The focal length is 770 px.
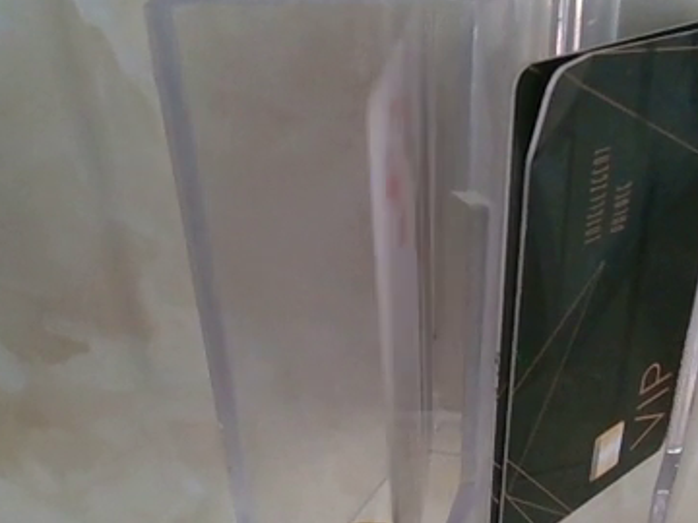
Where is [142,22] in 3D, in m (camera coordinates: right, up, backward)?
(-0.038, 0.045, -0.148)

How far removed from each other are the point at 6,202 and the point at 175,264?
1.53 inches

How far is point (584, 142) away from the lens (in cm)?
9.8

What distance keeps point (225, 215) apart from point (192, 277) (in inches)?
0.72

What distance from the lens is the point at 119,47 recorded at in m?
0.15

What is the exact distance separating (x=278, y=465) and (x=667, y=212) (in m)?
0.12

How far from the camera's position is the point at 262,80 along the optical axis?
148 millimetres

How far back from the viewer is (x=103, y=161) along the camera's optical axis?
16.4 centimetres

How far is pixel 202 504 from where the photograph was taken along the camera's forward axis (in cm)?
20.8

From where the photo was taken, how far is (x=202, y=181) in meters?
0.16

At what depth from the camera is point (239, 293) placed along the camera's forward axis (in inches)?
6.78

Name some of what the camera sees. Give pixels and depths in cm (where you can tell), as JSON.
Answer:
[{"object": "clear tray", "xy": [287, 260]}, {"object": "dark credit card", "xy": [607, 281], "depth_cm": 11.3}]

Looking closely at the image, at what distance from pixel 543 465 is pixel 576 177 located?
0.05m

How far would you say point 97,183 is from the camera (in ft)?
0.55

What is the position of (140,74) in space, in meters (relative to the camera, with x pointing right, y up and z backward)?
(-0.040, 0.036, -0.153)

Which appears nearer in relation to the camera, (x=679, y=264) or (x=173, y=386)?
(x=679, y=264)

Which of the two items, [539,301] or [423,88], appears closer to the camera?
[539,301]

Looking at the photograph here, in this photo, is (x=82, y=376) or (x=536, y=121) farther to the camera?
(x=82, y=376)
